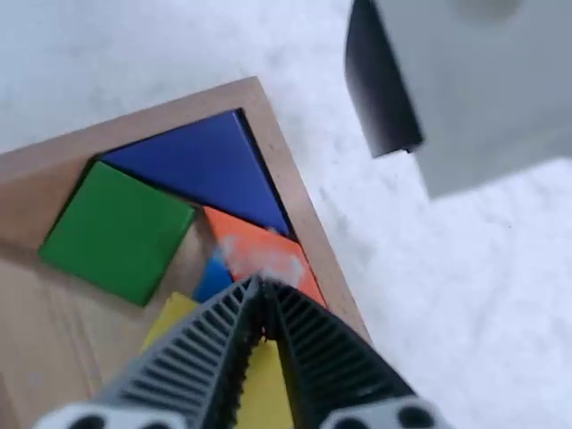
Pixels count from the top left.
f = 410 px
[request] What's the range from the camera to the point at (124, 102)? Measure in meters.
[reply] about 0.132m
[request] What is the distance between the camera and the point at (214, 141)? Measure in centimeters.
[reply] about 12.7cm
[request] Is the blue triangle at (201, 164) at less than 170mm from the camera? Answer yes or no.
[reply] yes
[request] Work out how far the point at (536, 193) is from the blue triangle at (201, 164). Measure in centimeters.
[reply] about 11.8cm
